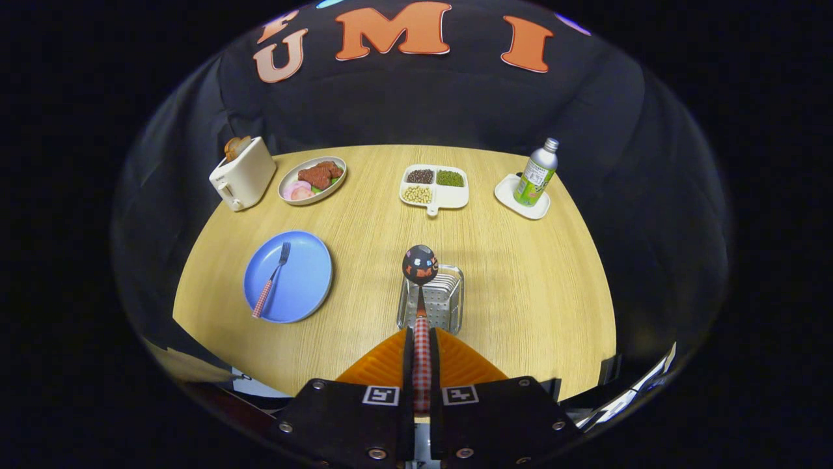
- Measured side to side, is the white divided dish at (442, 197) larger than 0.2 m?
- No
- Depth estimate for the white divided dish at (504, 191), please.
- Around 0.480 m
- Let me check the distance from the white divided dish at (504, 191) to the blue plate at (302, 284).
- Around 0.499 m
